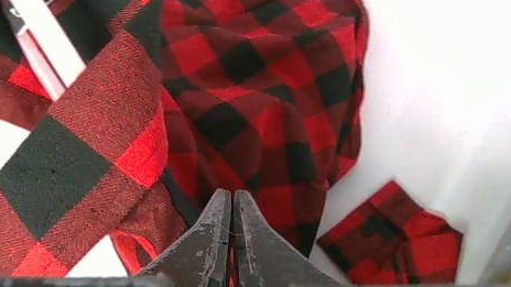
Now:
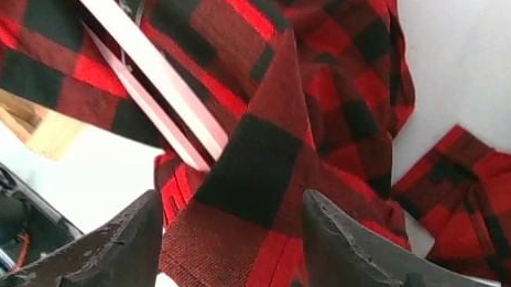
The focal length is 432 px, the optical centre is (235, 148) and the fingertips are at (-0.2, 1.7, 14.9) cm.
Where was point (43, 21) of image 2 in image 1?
out of view
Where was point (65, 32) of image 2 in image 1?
[1, 37]
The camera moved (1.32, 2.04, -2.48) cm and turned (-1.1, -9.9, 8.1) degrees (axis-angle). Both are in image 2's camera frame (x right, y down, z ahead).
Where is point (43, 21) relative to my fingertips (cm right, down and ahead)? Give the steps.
Match in image 1: out of view, so can't triangulate
Depth ≈ 23.4 cm
Right of the camera ≈ -10.5 cm
Down from the camera ≈ -7.0 cm
Offset = (right, down, depth) − fingertips = (-10.5, -7.0, 23.4) − (-0.2, 1.7, 14.9) = (-10.3, -8.7, 8.5) cm
If I closed now, would that point be between the fingertips? no
